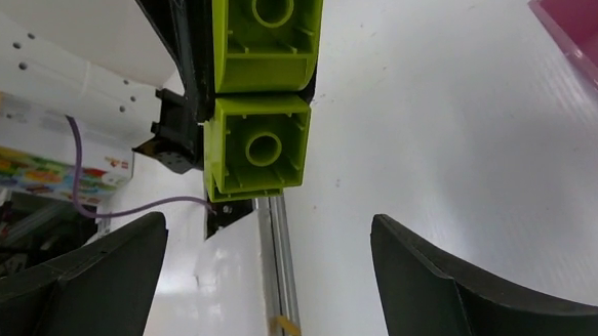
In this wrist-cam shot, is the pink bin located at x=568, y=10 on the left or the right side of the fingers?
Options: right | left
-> right
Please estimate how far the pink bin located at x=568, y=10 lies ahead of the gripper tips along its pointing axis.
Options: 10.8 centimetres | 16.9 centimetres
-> 16.9 centimetres
